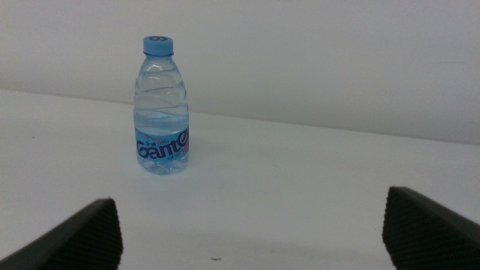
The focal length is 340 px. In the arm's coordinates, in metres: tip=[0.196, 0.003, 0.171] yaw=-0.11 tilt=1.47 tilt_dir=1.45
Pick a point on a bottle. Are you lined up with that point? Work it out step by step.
Bottle: pixel (162, 112)
Going straight down, the gripper lands: below the picture
Offset right in the picture: about -0.087 m
Offset up in the picture: about 0.266 m
Picture right, in the arm's axes = (cos(yaw), sin(yaw)) = (cos(-0.11), sin(-0.11)) = (0.994, -0.110)
Picture up, in the arm's axes = (-sin(yaw), cos(yaw)) = (0.110, 0.994)
Move = offset right * picture right + offset up * picture up = -0.087 * (0.994, -0.110) + 0.266 * (0.110, 0.994) = (-0.057, 0.274) m
Goal = tip + move = (0.196, 0.003) + (-0.057, 0.274) = (0.139, 0.277) m
Distance to move = sqrt((-0.057)^2 + 0.274^2) = 0.280 m
Lined up (within 0.02 m)? 0.280 >= 0.02, so no
